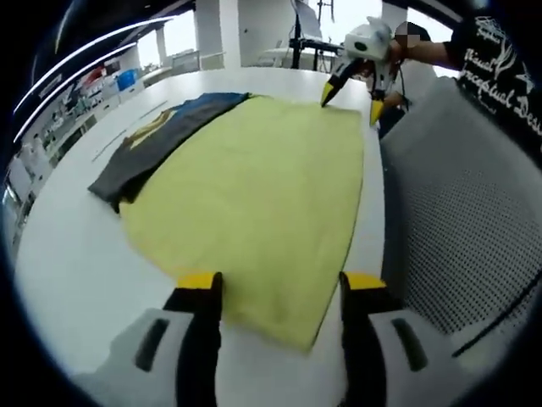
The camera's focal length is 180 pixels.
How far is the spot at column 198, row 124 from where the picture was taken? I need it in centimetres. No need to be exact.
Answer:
27
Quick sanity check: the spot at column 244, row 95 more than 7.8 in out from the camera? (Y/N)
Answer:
Y
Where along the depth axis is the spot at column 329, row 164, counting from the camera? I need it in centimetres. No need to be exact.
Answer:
20
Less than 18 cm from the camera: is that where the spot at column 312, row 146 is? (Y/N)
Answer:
N
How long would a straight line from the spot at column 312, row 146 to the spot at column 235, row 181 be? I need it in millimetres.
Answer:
111
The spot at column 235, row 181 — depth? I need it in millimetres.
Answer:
186
